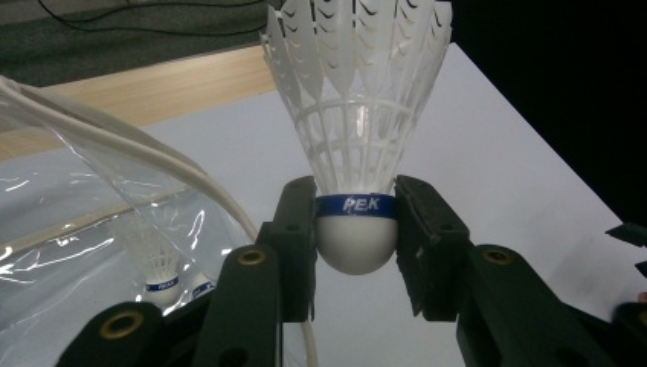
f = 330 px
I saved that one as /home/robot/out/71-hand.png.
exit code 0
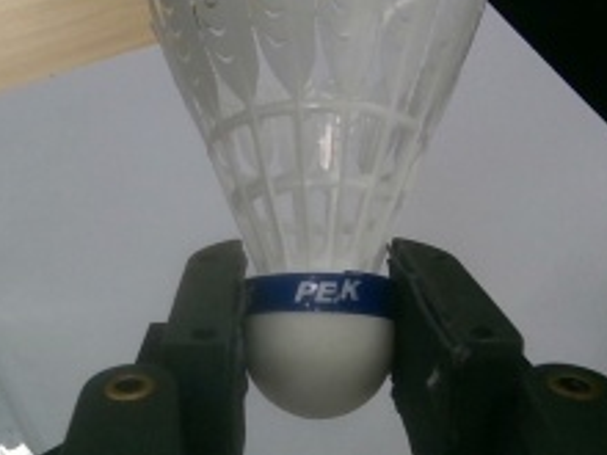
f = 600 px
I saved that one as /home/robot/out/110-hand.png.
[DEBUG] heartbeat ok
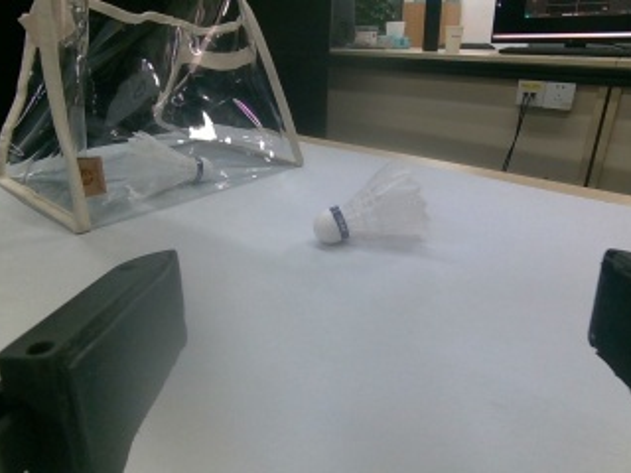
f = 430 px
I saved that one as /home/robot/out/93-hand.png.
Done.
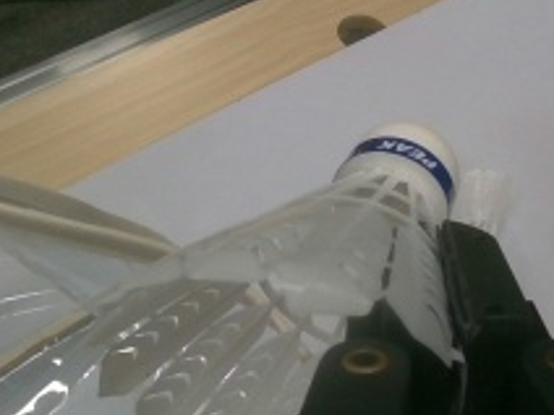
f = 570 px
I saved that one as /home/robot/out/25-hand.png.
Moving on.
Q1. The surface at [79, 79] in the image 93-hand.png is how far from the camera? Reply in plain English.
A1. I'd say 0.343 m.

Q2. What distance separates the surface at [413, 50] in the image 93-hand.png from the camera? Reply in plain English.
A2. The depth is 1.504 m.

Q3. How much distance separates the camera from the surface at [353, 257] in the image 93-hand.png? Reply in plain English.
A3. Looks like 0.302 m.

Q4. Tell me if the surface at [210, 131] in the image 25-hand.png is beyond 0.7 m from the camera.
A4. No.

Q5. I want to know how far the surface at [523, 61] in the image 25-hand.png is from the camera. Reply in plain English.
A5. Approximately 0.502 m.

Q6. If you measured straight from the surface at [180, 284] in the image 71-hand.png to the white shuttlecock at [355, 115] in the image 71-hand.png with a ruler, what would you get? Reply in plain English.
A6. ~0.263 m

